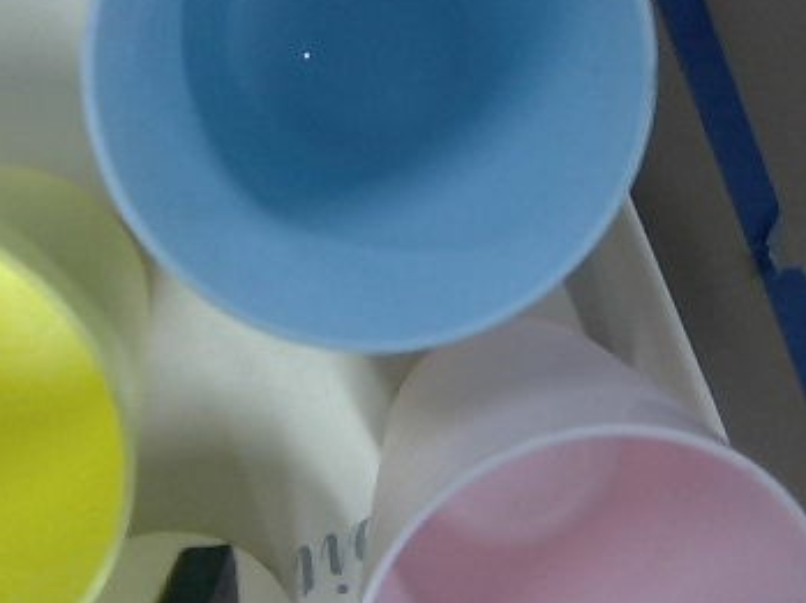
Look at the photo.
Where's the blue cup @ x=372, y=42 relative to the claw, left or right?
left
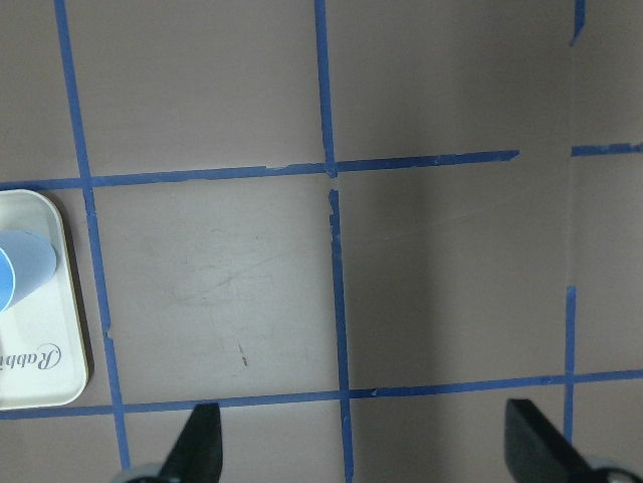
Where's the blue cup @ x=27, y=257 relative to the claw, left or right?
left
